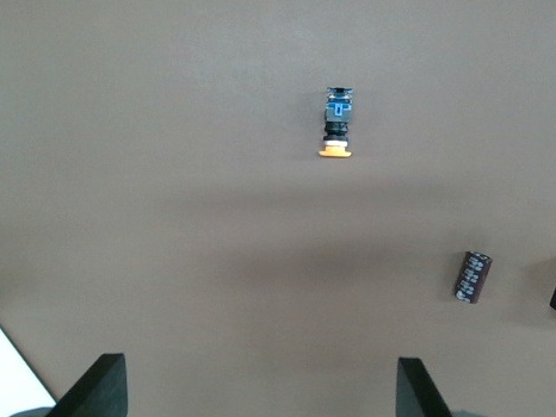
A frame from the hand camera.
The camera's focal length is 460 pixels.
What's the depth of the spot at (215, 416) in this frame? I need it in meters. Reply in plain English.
About 0.654 m.

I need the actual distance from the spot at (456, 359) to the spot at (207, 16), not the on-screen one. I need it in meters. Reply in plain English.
It comes to 0.549 m.

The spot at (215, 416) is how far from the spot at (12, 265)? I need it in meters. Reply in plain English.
0.343 m or so.

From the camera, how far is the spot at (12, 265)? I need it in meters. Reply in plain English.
Close to 0.624 m.

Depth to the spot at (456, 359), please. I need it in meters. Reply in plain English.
0.619 m or so.

